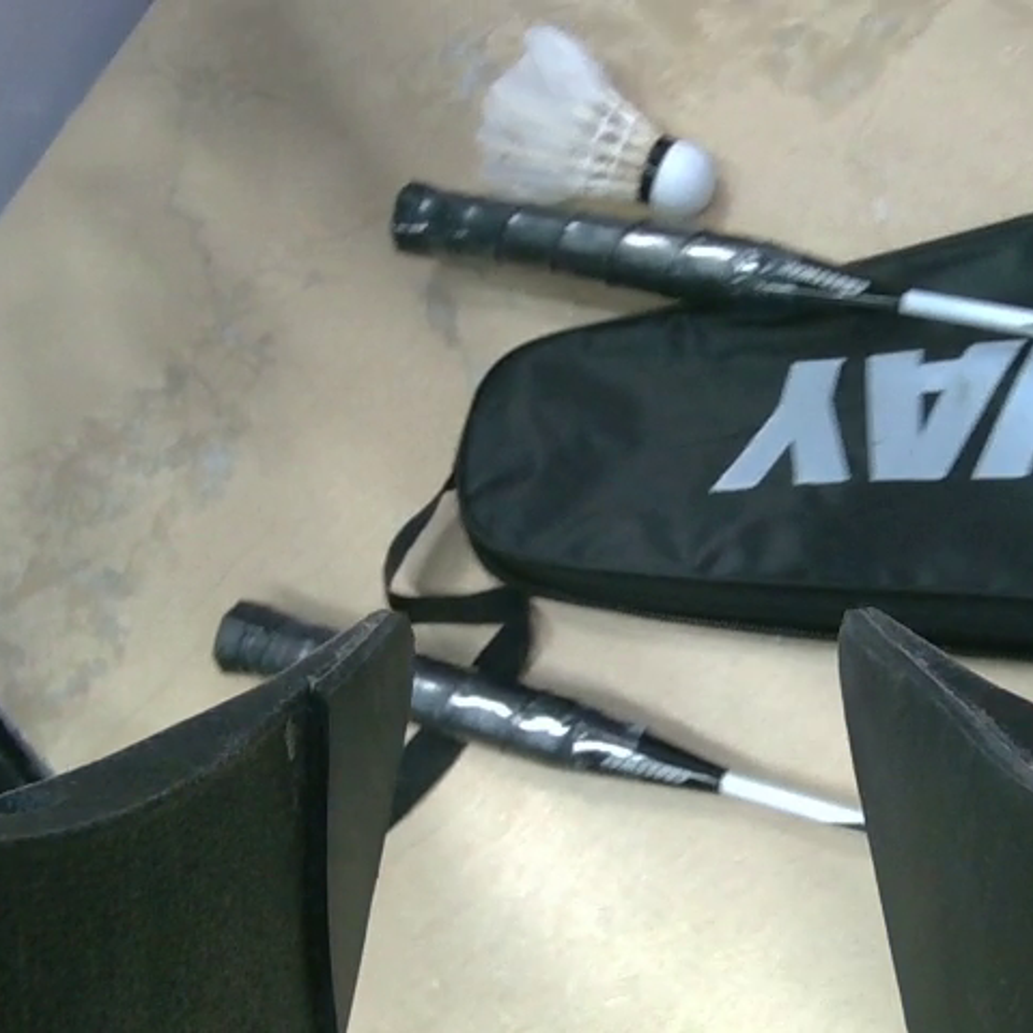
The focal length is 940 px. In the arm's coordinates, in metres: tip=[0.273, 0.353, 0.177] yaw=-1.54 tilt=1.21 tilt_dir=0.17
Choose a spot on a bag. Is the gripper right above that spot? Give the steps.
Bag: pixel (747, 468)
Where the gripper would land: (808, 717)
Offset right in the image ~ -0.013 m
Offset up in the image ~ 0.082 m
Image right, in the arm's axes = (cos(yaw), sin(yaw)) = (cos(-1.54), sin(-1.54)) = (0.031, -1.000)
Image up, in the arm's axes = (-sin(yaw), cos(yaw)) = (1.000, 0.031)
Move = offset right * image right + offset up * image up = -0.013 * (0.031, -1.000) + 0.082 * (1.000, 0.031) = (0.082, 0.016) m
Target = tip + move = (0.273, 0.353) + (0.082, 0.016) = (0.355, 0.369) m
Distance to move = sqrt(0.082**2 + 0.016**2) = 0.084 m
Lined up (within 0.02 m)? 0.084 >= 0.02, so no
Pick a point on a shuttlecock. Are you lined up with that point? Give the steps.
Shuttlecock: pixel (569, 145)
Where the gripper would land: (808, 717)
Offset right in the image ~ -0.068 m
Offset up in the image ~ 0.202 m
Image right, in the arm's axes = (cos(yaw), sin(yaw)) = (cos(-1.54), sin(-1.54)) = (0.031, -1.000)
Image up, in the arm's axes = (-sin(yaw), cos(yaw)) = (1.000, 0.031)
Move = offset right * image right + offset up * image up = -0.068 * (0.031, -1.000) + 0.202 * (1.000, 0.031) = (0.200, 0.074) m
Target = tip + move = (0.273, 0.353) + (0.200, 0.074) = (0.473, 0.427) m
Distance to move = sqrt(0.200**2 + 0.074**2) = 0.213 m
Lined up (within 0.02 m)? 0.213 >= 0.02, so no
